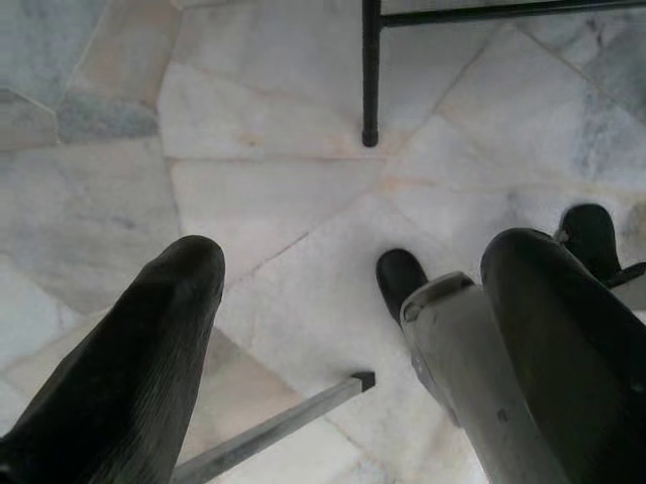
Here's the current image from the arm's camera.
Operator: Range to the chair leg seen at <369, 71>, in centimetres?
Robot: 47.4 centimetres
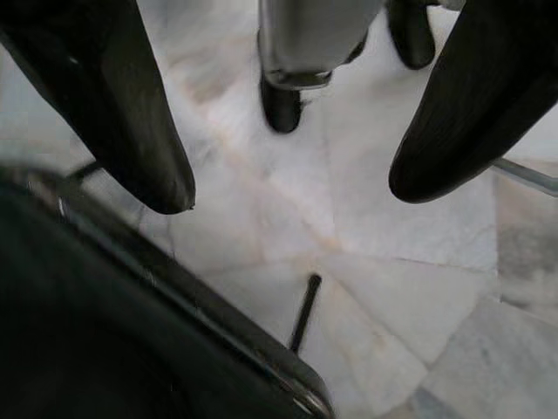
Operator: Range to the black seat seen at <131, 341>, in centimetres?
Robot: 24.1 centimetres
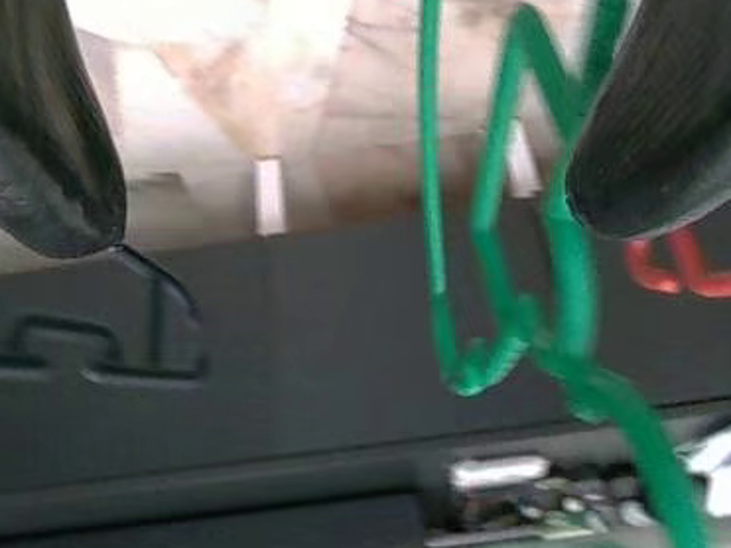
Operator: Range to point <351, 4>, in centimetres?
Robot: 102.7 centimetres
